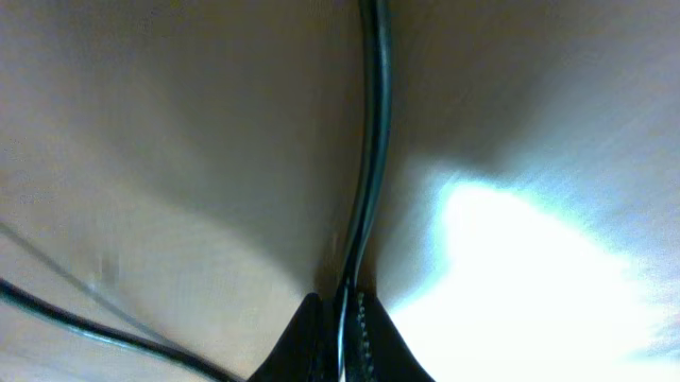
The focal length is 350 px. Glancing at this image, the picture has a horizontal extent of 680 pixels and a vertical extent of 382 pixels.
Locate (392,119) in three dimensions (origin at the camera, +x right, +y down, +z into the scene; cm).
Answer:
(0.9, -1.3, 6.3)

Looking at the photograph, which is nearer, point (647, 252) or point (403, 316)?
point (647, 252)

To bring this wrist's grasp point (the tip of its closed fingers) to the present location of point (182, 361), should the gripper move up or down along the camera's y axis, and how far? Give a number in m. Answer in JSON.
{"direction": "down", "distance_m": 0.028}

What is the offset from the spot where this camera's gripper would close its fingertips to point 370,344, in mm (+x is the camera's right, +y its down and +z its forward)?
(6, -4, -28)

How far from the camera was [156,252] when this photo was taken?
95 millimetres

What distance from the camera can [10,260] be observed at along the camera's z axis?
4.26 inches

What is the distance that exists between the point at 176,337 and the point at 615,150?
0.434 feet

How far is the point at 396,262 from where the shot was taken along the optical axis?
0.266 ft

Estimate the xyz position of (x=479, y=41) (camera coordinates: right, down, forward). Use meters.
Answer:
(0.022, -0.024, 0.054)

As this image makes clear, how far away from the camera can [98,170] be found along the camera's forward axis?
3.23 inches

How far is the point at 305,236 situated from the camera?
0.08m

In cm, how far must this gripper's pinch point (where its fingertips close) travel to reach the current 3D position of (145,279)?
5.9

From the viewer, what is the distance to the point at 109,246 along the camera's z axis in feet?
0.32

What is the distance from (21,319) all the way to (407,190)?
150 millimetres

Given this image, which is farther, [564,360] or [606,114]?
[564,360]

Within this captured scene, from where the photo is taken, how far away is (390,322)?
75 millimetres

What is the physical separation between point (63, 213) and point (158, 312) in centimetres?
4.1

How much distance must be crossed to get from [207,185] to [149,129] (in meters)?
0.02

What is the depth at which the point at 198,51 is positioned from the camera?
63 mm

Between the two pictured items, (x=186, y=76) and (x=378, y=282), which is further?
(x=378, y=282)

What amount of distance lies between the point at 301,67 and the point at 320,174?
0.02 meters

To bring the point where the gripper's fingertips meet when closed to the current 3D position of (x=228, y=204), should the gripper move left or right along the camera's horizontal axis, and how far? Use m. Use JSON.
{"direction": "left", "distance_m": 0.026}

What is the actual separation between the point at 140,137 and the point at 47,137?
25mm

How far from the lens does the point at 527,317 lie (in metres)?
0.09

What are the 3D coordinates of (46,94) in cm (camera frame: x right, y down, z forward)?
(-6.3, -2.1, 7.3)
